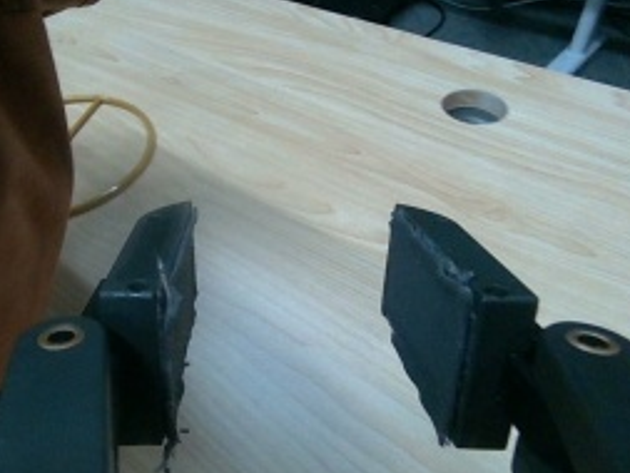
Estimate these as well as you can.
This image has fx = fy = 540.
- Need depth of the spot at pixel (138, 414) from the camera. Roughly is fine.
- approx. 75 millimeters
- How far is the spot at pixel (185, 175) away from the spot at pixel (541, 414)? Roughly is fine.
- approx. 354 millimeters
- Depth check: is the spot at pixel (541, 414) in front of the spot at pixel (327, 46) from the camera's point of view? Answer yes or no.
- yes
